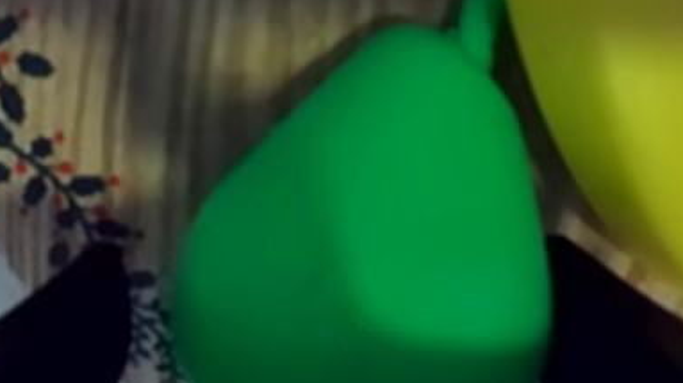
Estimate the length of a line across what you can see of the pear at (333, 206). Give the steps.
Real size ~ 5.7 cm
Edges: (209, 197), (540, 223)
Apparent size = sqrt((540 - 209)**2 + (223 - 197)**2) = 332 px
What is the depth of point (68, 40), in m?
0.133
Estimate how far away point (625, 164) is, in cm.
11.0
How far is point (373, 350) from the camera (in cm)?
9.9
